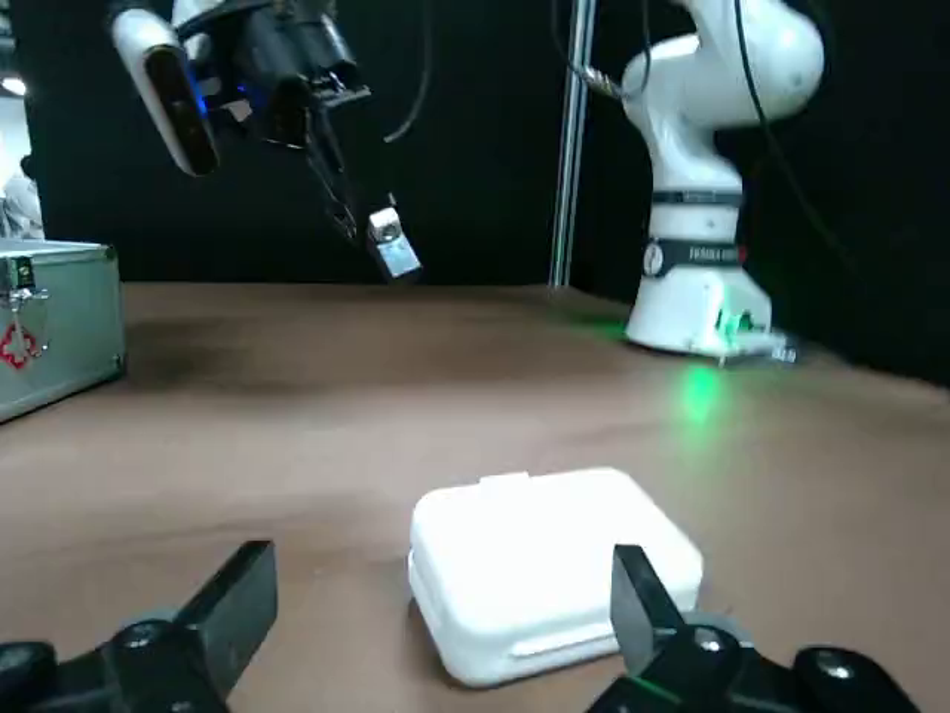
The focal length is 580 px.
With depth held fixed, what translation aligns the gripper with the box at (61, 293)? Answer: left 0.320 metres, up 0.069 metres
